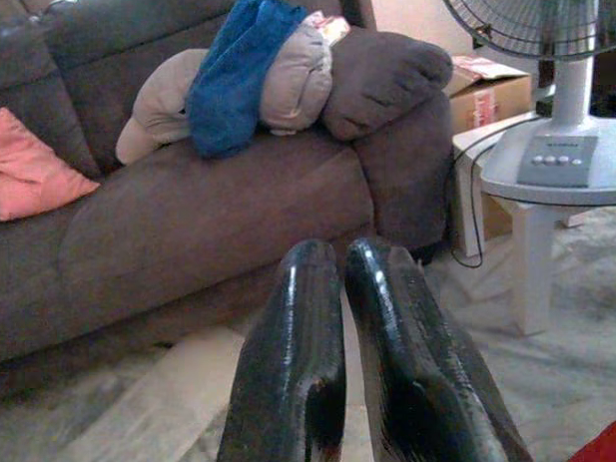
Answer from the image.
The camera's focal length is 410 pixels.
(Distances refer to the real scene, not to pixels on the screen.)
Pixel (227, 246) lies at a distance from pixel (58, 195) of about 52cm.
Pixel (130, 144) and pixel (310, 148) are 59cm apart.
Between pixel (227, 246) and pixel (610, 40), the object deeper in the scene is pixel (227, 246).
Pixel (497, 270) has a depth from the camera of 101cm.
From the viewpoint of this photo, pixel (92, 237) is 89cm away.
Of pixel (130, 144) and pixel (310, 148), the shallower in depth is pixel (310, 148).
The z-distance from the camera to pixel (58, 195) is 106cm.
